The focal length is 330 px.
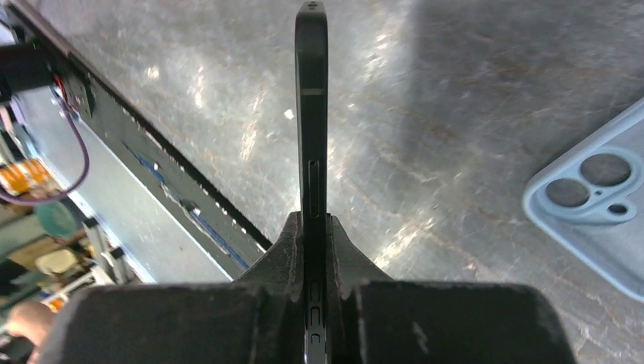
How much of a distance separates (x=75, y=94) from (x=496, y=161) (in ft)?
1.757

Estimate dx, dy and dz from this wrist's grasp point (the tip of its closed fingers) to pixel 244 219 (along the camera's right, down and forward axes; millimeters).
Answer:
(-82, 23, 208)

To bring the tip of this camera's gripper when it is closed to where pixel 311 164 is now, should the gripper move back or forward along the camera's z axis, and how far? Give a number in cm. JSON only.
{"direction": "back", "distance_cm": 6.0}

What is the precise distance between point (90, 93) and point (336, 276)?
19.50 inches

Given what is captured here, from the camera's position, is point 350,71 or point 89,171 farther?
point 89,171

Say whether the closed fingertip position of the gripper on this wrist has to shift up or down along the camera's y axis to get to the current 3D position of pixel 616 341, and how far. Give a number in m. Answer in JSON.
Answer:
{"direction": "down", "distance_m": 0.066}

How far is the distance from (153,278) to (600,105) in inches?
32.00

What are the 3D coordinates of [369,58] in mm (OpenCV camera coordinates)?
(27, -68, 179)

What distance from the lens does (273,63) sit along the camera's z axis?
0.223 metres

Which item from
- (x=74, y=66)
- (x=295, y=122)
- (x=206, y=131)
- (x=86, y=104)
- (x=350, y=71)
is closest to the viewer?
(x=350, y=71)

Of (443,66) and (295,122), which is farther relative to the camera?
(295,122)

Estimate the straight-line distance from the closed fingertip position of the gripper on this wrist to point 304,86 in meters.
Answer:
0.082

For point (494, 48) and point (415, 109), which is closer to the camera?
point (494, 48)

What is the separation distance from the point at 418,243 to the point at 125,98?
0.380m

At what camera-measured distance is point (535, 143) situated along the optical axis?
0.149 metres

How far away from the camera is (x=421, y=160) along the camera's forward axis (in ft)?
0.621

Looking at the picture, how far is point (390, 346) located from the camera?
31 mm

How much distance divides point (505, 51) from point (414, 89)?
0.045 meters

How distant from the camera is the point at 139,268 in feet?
2.544

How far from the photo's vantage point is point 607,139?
13.0 cm

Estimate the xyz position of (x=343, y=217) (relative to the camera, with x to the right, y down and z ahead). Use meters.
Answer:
(0.018, 0.027, 0.253)

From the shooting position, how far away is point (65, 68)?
1.421 feet

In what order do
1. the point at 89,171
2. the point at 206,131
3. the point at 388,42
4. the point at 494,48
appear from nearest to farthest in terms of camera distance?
the point at 494,48 → the point at 388,42 → the point at 206,131 → the point at 89,171

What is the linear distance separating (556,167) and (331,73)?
127mm

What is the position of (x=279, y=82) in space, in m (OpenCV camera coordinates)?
(-0.029, -0.070, 0.227)

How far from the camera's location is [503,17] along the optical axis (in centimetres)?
13.5

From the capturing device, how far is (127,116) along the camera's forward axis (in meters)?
0.406
